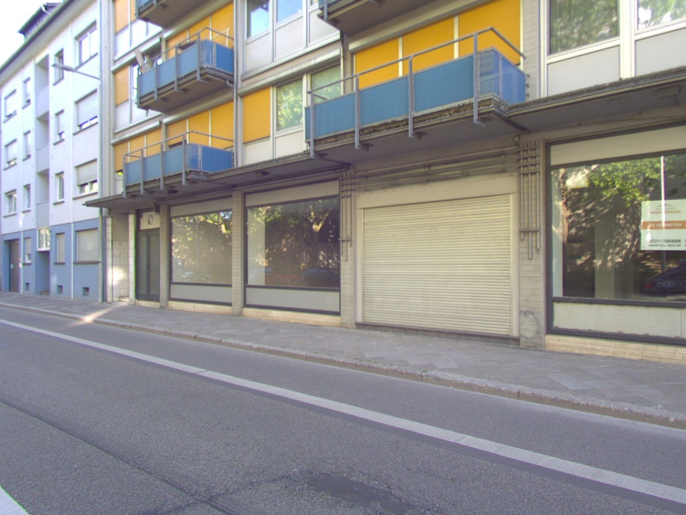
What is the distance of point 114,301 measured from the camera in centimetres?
1828

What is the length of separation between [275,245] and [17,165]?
17582 mm

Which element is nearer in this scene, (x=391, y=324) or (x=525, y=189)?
(x=525, y=189)

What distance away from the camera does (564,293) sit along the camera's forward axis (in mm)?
8327

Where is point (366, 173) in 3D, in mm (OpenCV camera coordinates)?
(508, -1764, 10334)

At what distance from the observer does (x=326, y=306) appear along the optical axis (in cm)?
1111

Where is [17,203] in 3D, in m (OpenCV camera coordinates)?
(-18.08, -2.90, 26.08)

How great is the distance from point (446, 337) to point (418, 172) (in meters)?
3.15

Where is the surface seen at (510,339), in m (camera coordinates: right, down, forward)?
(2.88, 1.37, 8.27)

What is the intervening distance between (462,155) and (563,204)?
1.93 meters

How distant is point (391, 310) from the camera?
32.5 feet

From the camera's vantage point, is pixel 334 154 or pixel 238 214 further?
pixel 238 214

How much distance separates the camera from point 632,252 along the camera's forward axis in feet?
45.3

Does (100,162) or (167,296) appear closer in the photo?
(167,296)

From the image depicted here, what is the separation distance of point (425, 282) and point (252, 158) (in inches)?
243

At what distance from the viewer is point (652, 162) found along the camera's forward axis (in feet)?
24.5

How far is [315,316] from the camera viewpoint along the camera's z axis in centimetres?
1128

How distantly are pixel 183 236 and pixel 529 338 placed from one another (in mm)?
11907

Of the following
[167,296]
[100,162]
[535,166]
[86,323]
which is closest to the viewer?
[535,166]

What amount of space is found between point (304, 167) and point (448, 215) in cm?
354

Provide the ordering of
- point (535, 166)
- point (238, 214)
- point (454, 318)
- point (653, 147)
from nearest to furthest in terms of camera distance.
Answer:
point (653, 147) → point (535, 166) → point (454, 318) → point (238, 214)

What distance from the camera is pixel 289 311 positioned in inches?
468

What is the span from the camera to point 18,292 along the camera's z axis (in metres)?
25.8
